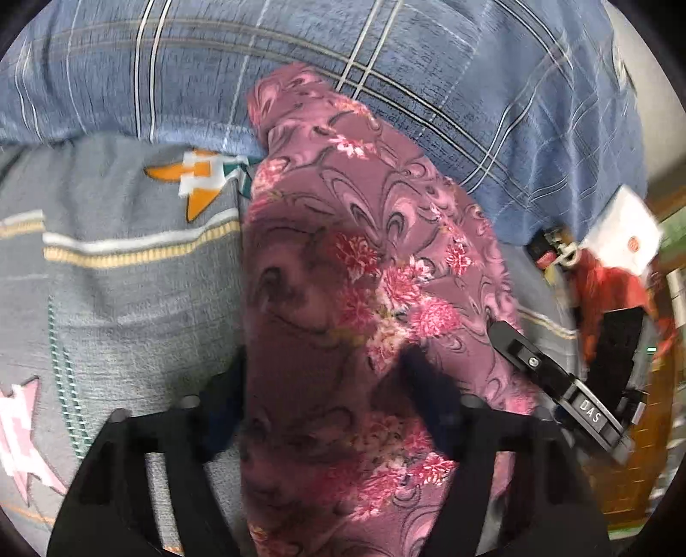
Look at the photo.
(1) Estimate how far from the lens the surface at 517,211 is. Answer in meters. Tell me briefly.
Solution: About 0.297m.
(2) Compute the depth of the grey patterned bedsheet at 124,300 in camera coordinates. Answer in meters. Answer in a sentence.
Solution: I'd say 0.093m.
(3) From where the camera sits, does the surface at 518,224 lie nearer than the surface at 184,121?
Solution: Nope.
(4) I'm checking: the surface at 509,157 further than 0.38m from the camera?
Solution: Nope.
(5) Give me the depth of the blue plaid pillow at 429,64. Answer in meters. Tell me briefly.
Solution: Maybe 0.157m.
